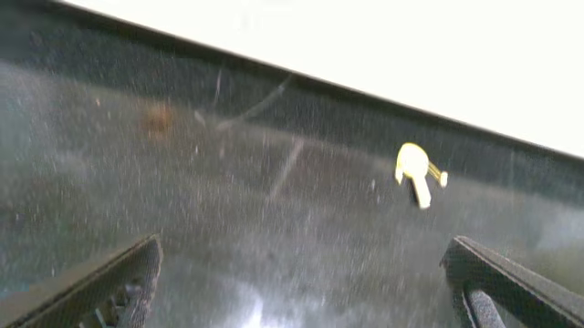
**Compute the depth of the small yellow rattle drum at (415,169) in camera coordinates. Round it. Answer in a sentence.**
Seen from the camera, the small yellow rattle drum at (415,169) lies at a depth of 50 centimeters.

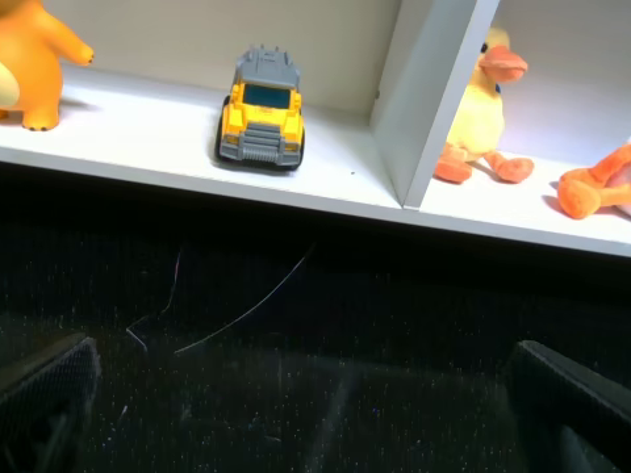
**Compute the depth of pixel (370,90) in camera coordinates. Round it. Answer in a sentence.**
Seen from the camera, pixel (370,90) lies at a depth of 47 centimeters.

